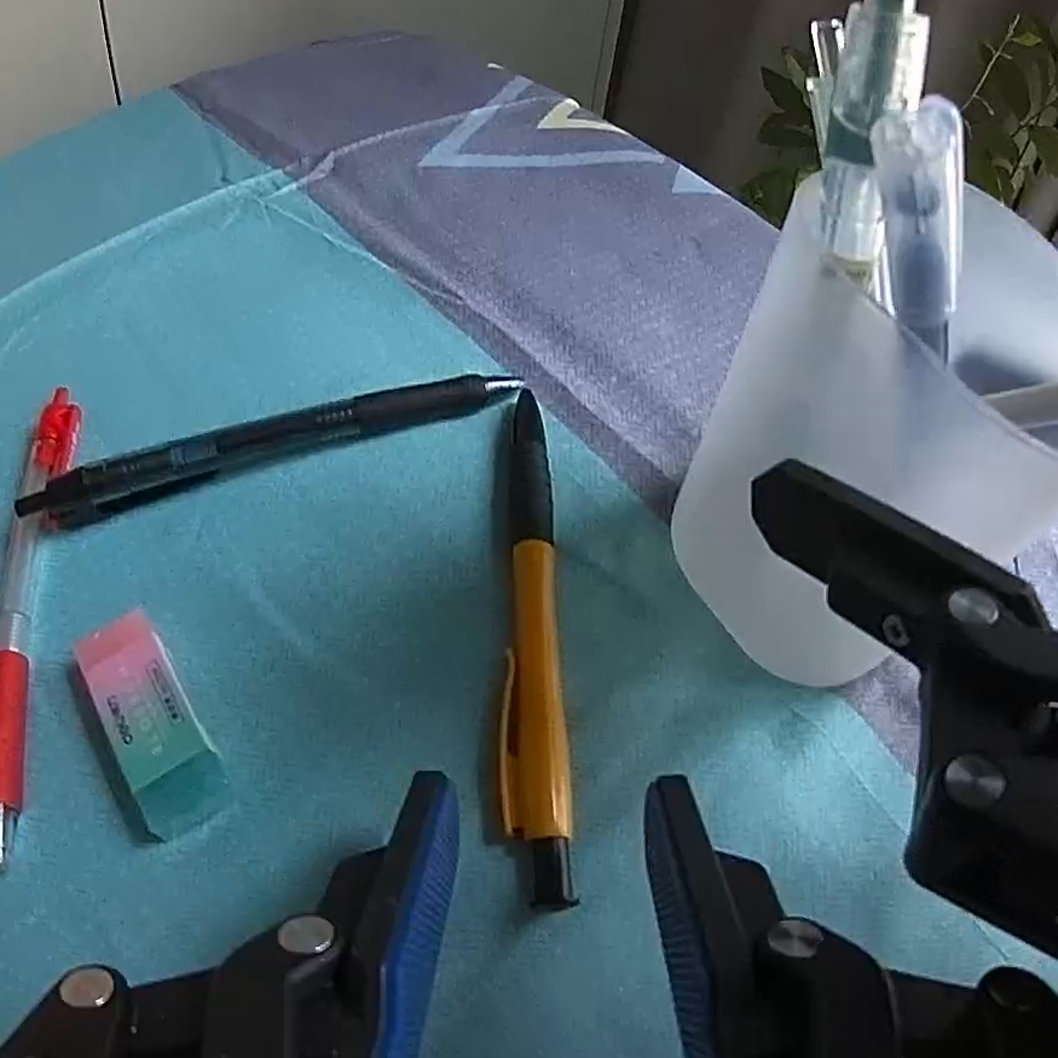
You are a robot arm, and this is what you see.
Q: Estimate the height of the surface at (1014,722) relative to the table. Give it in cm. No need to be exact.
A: 8 cm
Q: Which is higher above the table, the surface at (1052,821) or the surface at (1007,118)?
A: The surface at (1052,821)
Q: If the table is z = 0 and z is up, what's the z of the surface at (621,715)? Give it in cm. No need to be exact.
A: 0 cm
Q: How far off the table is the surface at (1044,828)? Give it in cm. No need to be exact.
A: 9 cm
